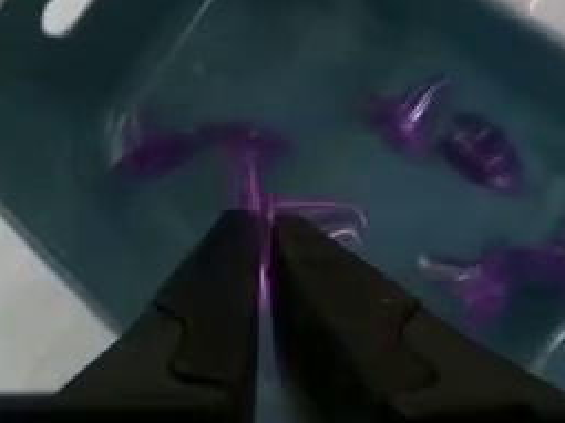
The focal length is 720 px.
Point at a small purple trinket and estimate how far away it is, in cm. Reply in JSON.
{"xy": [475, 147], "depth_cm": 18.1}
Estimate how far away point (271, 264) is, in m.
0.092
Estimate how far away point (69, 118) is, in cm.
19.6
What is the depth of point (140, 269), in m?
0.187
